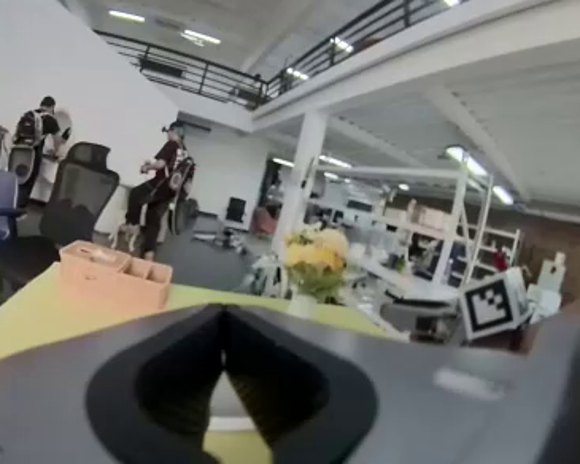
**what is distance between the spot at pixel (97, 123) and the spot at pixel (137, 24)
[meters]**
About 5.06m.

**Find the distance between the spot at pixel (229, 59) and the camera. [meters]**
About 6.17m.

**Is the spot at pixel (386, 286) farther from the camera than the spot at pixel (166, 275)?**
Yes.

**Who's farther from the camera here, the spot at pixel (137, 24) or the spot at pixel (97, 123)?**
The spot at pixel (137, 24).

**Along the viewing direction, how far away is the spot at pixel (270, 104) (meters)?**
About 4.13m.

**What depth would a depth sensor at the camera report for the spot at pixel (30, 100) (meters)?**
About 1.68m.

